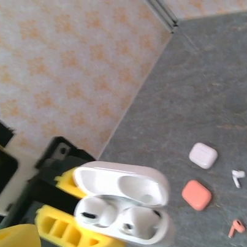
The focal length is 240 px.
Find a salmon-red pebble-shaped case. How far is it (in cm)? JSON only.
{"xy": [197, 195], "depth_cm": 45.9}
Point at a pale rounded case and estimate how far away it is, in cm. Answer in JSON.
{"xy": [203, 155], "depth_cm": 48.5}
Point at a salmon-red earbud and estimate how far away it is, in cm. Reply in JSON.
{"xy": [234, 228], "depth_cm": 39.4}
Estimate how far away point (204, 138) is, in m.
0.53
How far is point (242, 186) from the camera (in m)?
0.42
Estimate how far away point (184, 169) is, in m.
0.53
